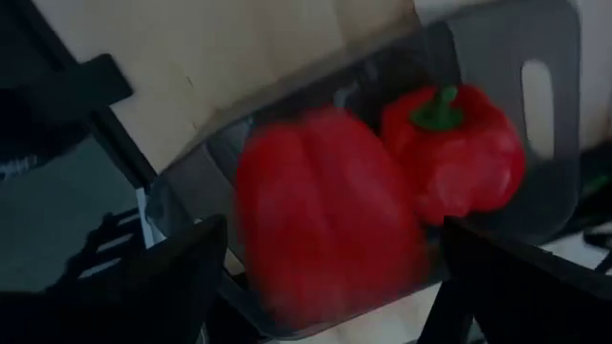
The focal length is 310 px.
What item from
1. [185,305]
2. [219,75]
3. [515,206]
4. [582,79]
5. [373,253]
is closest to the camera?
[185,305]

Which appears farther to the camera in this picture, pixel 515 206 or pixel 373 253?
pixel 515 206

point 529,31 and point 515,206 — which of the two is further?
point 515,206

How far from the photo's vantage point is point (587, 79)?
0.713 feet

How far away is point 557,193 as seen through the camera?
0.818 feet

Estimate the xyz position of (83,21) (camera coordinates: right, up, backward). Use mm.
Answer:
(-119, 81, -163)

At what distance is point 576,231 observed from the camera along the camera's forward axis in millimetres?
268

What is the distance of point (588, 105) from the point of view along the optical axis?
0.228 meters

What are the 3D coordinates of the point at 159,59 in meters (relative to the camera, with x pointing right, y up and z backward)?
(-0.085, 0.066, -0.177)

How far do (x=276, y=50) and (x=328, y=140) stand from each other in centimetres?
8.5

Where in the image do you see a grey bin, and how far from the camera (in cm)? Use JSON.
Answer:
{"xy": [535, 86], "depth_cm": 21.5}

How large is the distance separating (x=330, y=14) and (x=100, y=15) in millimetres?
124

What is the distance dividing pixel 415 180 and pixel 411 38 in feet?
0.295

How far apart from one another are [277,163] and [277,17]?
97 millimetres

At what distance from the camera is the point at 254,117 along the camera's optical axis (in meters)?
0.201

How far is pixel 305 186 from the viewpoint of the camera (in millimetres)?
123

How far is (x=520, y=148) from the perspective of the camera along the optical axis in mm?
165

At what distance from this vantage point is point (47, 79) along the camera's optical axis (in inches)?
6.65
